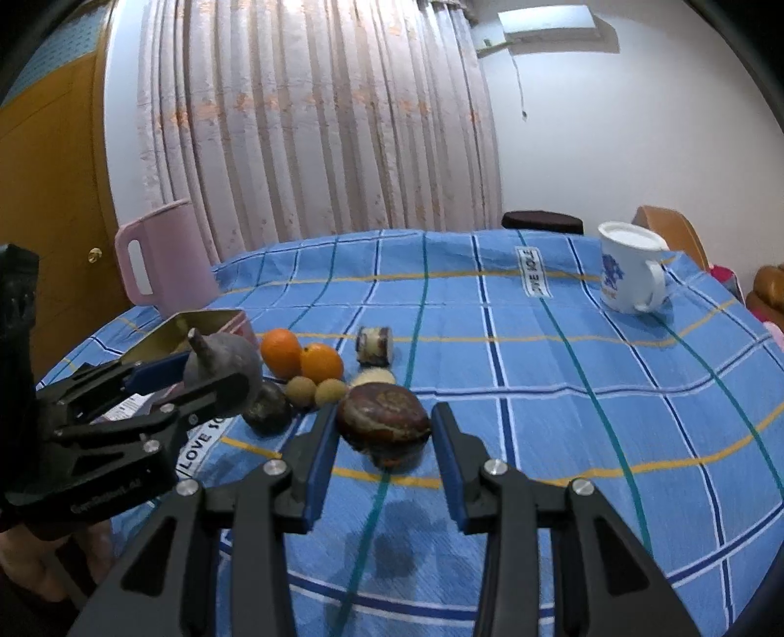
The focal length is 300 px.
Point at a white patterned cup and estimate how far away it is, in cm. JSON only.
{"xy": [632, 275], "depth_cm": 25.5}
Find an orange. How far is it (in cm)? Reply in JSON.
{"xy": [319, 361], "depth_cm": 23.9}
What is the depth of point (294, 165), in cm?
118.2
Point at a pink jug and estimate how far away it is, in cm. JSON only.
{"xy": [183, 284], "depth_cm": 46.8}
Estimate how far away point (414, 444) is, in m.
0.107
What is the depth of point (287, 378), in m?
0.264
